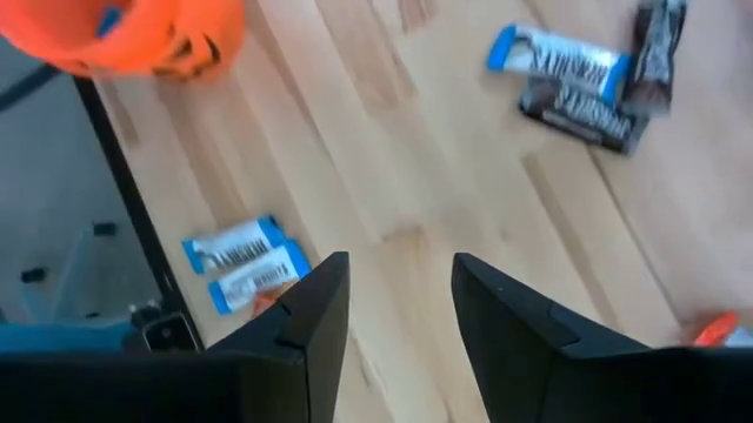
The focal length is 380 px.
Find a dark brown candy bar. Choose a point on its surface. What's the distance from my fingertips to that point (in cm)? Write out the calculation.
Where the fingertips would meet: at (411, 274), depth ≈ 10.9 cm
Dark brown candy bar: at (555, 103), depth ≈ 26.6 cm
Forward = object depth − fingertip depth = 26.6 − 10.9 = 15.7 cm
Right of the fingertips ≈ 11.6 cm
Down from the fingertips ≈ -9.2 cm
Total distance = √(forward² + right² + down²) = √(15.7² + 11.6² + (-9.2)²) = 21.6 cm
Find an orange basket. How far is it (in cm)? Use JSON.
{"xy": [173, 40], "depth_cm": 25.8}
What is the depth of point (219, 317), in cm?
34.5
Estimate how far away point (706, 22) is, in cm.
25.4
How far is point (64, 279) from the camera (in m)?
1.403
